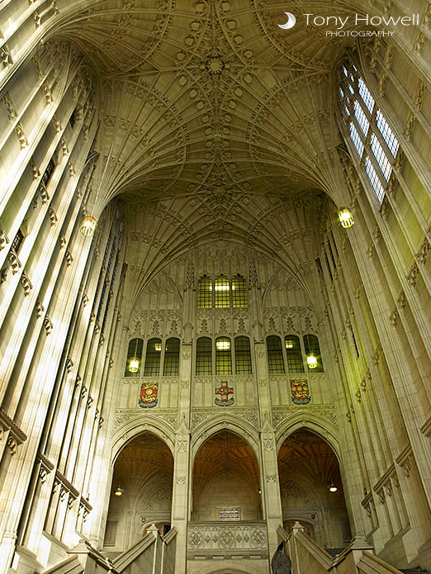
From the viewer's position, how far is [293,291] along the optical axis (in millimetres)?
27719

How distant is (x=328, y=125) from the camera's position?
2207cm

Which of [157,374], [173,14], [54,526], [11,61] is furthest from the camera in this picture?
[157,374]

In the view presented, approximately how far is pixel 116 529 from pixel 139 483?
2748 mm

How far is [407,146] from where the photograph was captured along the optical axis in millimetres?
14035

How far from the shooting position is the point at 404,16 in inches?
523

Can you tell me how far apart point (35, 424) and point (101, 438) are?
8.35 meters

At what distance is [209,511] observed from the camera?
27113 millimetres

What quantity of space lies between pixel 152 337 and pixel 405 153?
16.9 metres

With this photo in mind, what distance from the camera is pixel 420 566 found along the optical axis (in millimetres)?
12619

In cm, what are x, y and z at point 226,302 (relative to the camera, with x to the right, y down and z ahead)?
(67, 95, 2772)

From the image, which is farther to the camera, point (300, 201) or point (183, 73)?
point (300, 201)

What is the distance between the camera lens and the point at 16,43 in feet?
41.8

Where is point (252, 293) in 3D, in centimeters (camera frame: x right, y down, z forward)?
(221, 40, 2752)

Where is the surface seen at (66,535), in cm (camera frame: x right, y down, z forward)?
(-535, 891, 1641)

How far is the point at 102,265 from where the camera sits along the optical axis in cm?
2272

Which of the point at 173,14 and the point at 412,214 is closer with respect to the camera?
the point at 412,214

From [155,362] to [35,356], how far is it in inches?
430

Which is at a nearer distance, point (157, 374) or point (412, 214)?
point (412, 214)

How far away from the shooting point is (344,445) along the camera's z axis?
69.9 ft

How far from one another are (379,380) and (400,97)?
10135 millimetres

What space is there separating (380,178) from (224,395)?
12955 mm

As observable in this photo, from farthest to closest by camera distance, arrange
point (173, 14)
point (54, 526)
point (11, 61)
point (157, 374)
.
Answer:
point (157, 374)
point (173, 14)
point (54, 526)
point (11, 61)
